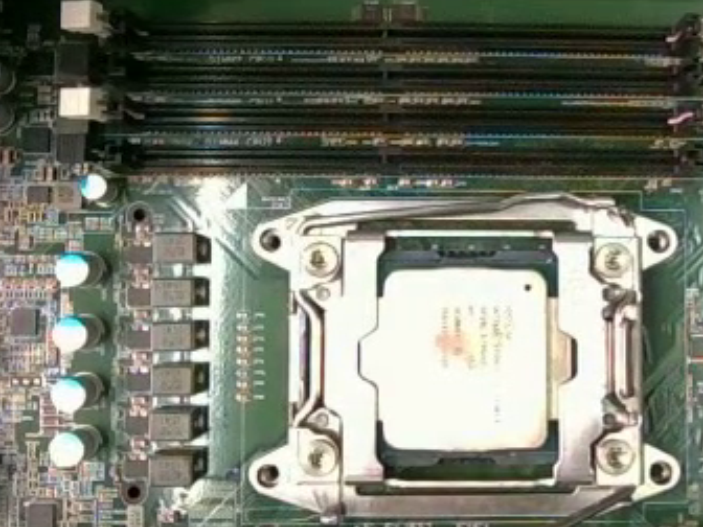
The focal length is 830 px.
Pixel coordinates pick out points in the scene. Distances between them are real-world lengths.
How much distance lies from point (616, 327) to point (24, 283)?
0.467ft

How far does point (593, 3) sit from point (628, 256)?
0.210ft

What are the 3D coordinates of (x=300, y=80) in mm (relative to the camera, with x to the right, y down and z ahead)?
(-12, -44, 203)

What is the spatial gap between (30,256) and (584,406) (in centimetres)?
13.8

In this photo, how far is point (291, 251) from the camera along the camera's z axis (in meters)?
0.202

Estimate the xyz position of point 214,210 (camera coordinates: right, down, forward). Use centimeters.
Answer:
(-3.3, -1.3, 20.7)

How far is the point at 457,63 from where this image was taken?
0.200 meters

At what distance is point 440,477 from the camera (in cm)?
19.8

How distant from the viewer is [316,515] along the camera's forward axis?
202mm

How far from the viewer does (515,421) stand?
19.0cm

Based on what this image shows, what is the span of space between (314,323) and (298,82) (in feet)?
0.190

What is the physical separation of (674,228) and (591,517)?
73 mm

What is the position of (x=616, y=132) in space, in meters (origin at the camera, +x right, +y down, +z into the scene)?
(0.065, -0.032, 0.195)

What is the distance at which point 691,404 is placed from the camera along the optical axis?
0.635ft

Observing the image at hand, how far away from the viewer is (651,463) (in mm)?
193

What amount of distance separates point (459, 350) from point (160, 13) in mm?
110

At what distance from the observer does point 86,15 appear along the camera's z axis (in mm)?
192

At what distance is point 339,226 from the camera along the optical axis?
0.202 metres
